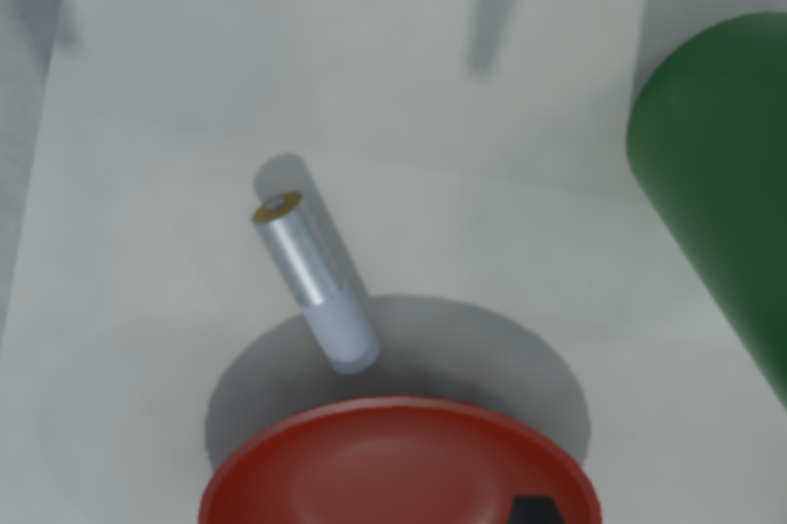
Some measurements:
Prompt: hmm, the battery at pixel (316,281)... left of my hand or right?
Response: right

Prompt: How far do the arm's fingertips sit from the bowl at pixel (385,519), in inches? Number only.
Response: 5.1

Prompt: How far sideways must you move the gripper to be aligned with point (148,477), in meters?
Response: left: 0.047

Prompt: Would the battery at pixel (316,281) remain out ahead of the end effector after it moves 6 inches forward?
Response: No.

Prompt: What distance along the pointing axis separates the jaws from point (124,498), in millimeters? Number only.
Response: 85

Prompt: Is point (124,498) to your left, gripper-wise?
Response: Yes.

